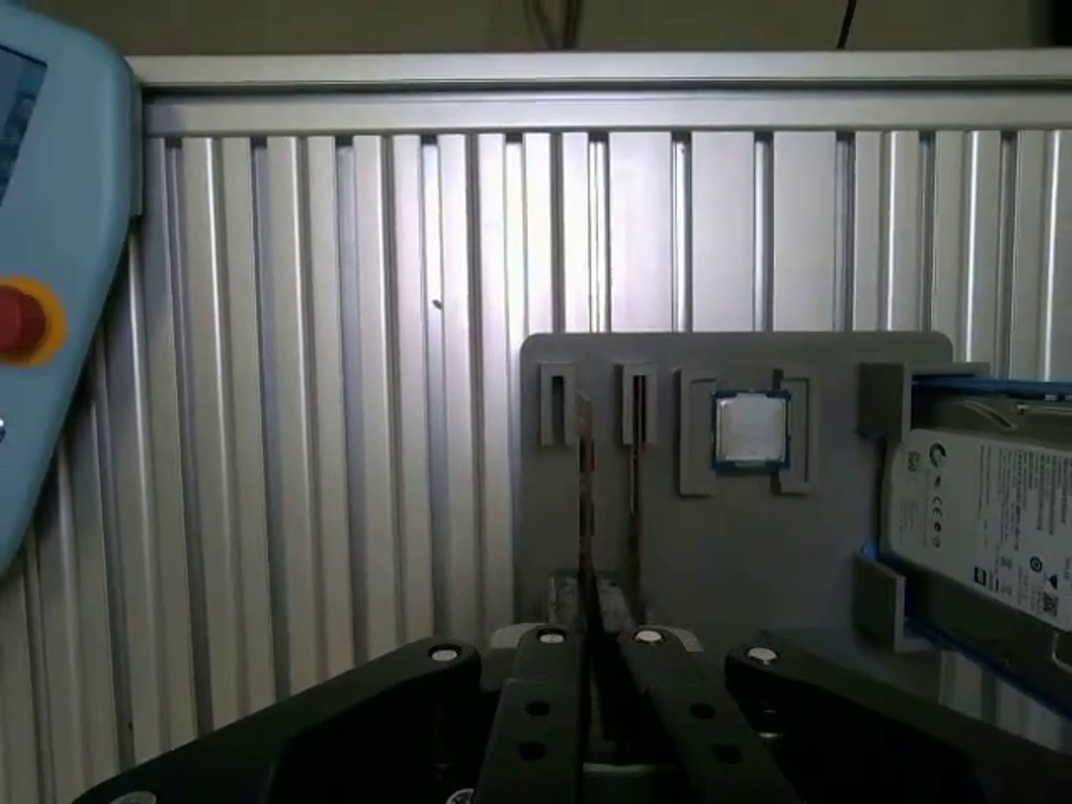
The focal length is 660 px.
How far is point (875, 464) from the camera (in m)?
0.31
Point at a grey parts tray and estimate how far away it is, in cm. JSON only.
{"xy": [746, 551], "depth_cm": 31.6}
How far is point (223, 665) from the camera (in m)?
0.32
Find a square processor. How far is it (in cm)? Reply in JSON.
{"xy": [749, 436], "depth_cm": 30.1}
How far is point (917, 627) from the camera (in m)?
0.28
